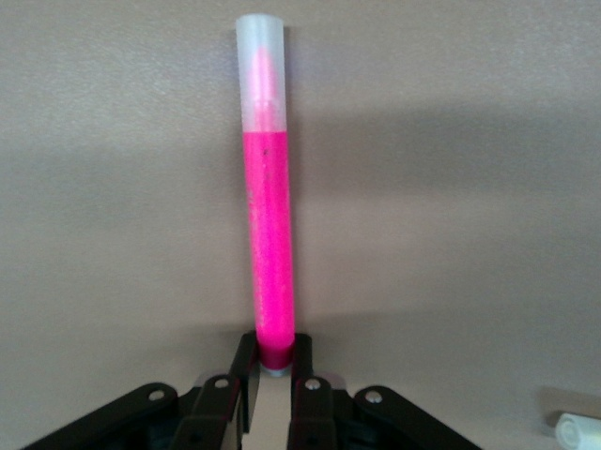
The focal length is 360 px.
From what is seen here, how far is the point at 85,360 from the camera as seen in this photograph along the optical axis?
167 millimetres

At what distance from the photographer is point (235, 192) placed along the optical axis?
0.463ft

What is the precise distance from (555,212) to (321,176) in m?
0.091

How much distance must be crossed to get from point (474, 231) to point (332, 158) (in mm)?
63

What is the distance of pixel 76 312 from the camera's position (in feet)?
0.523

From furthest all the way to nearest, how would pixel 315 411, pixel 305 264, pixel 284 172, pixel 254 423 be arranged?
pixel 254 423, pixel 305 264, pixel 284 172, pixel 315 411

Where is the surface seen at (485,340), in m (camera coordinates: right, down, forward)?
(0.079, 0.050, 0.156)

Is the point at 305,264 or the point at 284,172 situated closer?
the point at 284,172

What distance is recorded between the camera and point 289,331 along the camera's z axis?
0.467ft

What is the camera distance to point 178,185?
14.1 cm

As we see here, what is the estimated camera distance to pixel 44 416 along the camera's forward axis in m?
0.177

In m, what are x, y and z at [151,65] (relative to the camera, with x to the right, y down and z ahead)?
(-0.054, -0.058, 0.129)

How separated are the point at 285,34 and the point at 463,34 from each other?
0.061 meters

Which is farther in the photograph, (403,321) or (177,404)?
(403,321)

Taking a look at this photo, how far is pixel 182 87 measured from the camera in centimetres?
13.1

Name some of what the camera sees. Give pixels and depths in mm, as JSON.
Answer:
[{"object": "pen", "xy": [269, 234], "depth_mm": 129}]

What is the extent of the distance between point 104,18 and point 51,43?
22 mm

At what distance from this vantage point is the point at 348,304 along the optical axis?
0.153 meters
